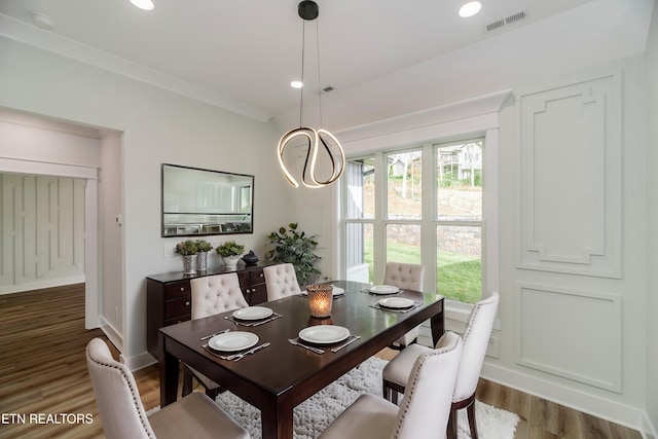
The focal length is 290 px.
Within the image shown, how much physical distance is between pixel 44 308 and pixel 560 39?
7.73 m

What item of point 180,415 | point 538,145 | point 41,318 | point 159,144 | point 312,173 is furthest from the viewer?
point 41,318

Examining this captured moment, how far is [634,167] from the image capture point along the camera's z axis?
85.0 inches

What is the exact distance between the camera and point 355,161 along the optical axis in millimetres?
4125

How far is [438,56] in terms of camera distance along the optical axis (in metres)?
2.74

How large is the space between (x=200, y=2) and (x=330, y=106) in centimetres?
193

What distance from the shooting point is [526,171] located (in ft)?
8.64

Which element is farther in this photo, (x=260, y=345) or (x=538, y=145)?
(x=538, y=145)

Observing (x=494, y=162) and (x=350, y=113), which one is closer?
(x=494, y=162)

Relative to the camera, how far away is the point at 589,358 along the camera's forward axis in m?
2.35

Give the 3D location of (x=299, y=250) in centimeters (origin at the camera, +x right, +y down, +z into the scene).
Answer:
(-42, 44, 420)

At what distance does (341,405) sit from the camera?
93.5 inches

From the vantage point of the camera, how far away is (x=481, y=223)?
3055 millimetres

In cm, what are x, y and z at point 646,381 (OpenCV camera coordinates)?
(230, 118, 212)

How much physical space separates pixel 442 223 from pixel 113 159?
3968 mm

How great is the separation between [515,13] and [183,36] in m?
2.62

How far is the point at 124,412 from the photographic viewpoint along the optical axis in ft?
3.37

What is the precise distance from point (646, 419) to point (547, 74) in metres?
2.71

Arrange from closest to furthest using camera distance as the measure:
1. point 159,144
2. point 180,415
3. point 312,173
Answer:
point 180,415 < point 312,173 < point 159,144

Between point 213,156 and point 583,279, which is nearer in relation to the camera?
point 583,279

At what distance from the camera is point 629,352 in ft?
7.20

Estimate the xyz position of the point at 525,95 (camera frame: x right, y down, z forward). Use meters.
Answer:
(1.76, -1.12, 2.62)

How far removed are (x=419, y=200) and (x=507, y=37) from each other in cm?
172
